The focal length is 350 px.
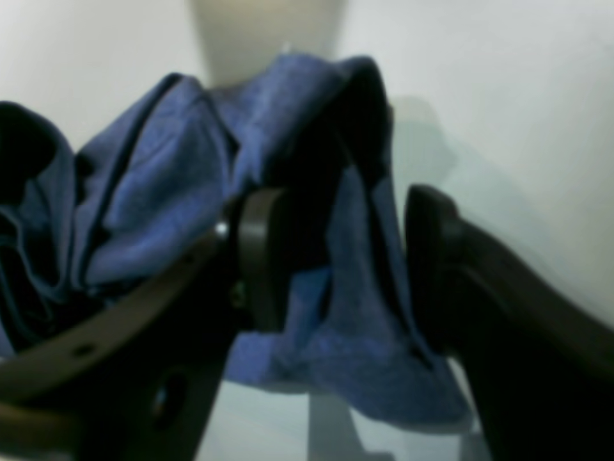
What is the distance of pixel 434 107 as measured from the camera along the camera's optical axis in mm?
118

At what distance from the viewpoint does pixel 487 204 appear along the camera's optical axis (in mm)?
109

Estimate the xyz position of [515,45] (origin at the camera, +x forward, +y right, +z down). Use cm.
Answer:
(10.2, 6.5, -5.8)

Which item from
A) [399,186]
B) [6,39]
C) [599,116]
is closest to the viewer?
[599,116]

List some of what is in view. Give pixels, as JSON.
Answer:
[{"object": "t-shirt", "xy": [153, 191]}]

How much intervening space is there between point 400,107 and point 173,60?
0.464ft

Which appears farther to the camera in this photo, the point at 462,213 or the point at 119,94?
the point at 119,94

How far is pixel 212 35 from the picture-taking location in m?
0.184

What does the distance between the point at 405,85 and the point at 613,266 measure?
87mm

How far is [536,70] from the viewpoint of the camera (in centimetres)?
9.9

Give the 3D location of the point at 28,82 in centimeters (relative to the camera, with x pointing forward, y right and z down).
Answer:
(32.2, -23.4, -12.5)

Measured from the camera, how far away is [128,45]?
22.9 centimetres

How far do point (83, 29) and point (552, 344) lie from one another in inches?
12.89

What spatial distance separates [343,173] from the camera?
0.362 feet

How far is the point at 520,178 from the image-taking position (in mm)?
103

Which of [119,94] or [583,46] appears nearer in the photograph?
[583,46]

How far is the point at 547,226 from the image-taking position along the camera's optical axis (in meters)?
0.099

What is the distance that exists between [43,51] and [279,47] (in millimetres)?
253
